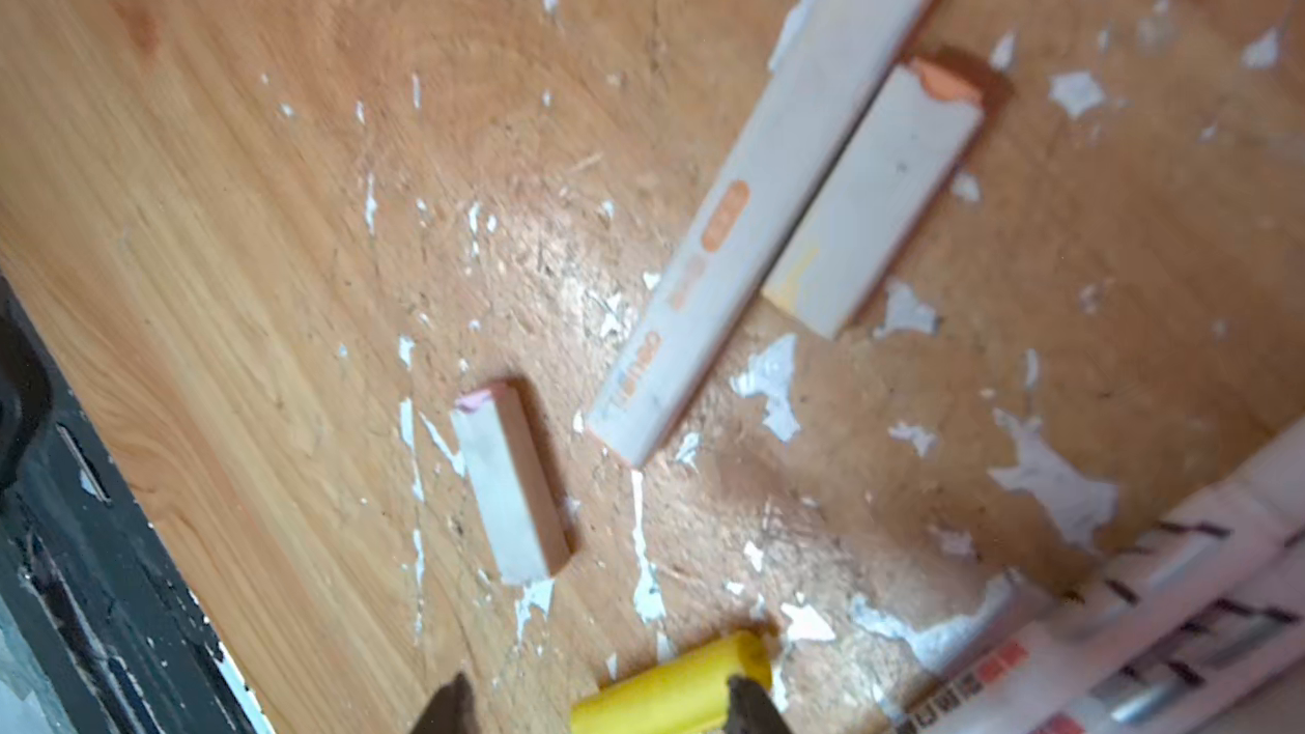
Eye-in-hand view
Q: Would a person facing the camera see the orange-banded pen at (799,84) to the right of the grey cap at (513,487)?
A: no
Q: If a pan meant to centre the pale cap at (875,201) went the right way but far too far, which edge of the view would the pale cap at (875,201) drift toward, right or left?
A: left
Q: If I tell you to grab whichever is farther right in the image, which do you take, the orange-banded pen at (799,84) or the grey cap at (513,487)?
A: the orange-banded pen
